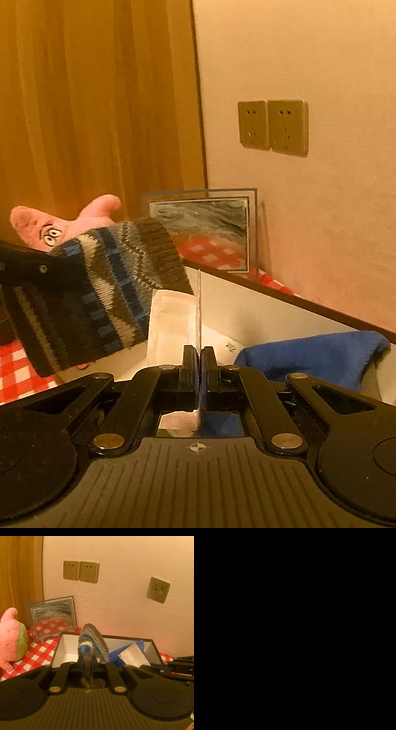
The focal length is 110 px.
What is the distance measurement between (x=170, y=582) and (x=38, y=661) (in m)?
0.598

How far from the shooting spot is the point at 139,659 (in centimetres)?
18.7

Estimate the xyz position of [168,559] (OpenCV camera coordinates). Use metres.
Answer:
(0.274, -0.267, 0.282)

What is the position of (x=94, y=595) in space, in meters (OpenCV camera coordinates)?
(-0.007, -0.165, 0.472)

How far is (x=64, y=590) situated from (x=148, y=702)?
0.551m

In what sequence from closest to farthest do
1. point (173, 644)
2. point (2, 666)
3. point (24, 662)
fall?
1. point (2, 666)
2. point (24, 662)
3. point (173, 644)

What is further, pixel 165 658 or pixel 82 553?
pixel 165 658

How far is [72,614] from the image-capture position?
1.650 feet

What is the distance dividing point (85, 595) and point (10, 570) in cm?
35.2

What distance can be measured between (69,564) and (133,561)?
27.0cm

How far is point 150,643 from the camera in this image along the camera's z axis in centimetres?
39.6

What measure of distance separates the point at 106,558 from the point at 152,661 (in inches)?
16.61

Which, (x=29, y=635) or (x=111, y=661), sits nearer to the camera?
(x=111, y=661)

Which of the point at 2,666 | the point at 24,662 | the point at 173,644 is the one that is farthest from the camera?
the point at 173,644

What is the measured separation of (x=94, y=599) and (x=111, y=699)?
0.467 m

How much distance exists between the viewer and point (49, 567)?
0.446 metres

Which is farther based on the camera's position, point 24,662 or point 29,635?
point 29,635

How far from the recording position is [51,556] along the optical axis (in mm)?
409

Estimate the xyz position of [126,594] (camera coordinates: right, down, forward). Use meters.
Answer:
(0.120, -0.155, 0.425)

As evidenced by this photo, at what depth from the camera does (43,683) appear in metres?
0.067

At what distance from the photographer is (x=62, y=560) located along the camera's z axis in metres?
0.411

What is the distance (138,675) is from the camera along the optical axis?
0.083 m

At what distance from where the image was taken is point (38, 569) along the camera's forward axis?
1.409ft
